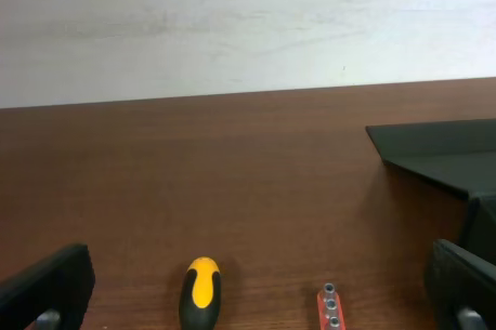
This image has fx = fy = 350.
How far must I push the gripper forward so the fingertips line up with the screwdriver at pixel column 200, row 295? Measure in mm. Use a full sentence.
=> Projected onto the approach axis, the distance from the fingertips to the screwdriver at pixel column 200, row 295 comes to 100mm.
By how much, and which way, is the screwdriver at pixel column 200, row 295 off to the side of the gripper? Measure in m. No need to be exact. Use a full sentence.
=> I need to move sideways to line up with the screwdriver at pixel column 200, row 295, and the move is 0.04m left.
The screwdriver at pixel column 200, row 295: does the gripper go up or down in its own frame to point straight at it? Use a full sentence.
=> For pointing at the screwdriver at pixel column 200, row 295, the required vertical shift in the gripper's own frame is down.
